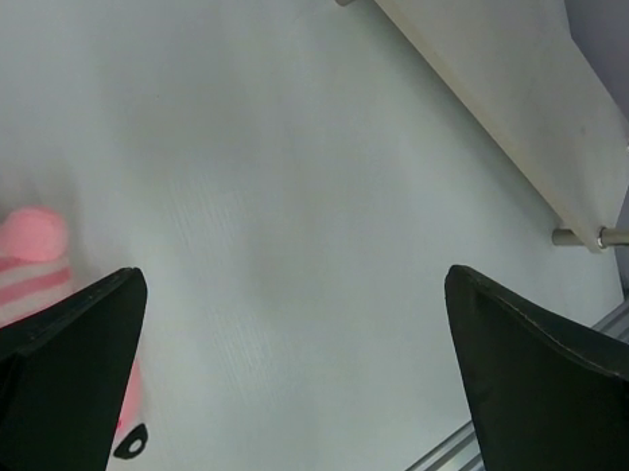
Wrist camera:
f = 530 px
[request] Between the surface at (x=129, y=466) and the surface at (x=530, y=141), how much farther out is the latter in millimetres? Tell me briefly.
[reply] That's about 198 millimeters.
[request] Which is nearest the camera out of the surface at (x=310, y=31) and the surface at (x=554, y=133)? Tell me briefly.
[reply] The surface at (x=310, y=31) is closest.
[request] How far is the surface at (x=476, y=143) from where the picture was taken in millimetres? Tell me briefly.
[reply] Roughly 667 millimeters from the viewpoint.
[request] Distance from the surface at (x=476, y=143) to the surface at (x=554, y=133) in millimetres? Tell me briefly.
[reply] They're about 92 millimeters apart.
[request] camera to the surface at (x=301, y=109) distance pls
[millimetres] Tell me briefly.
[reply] Maybe 517 millimeters.
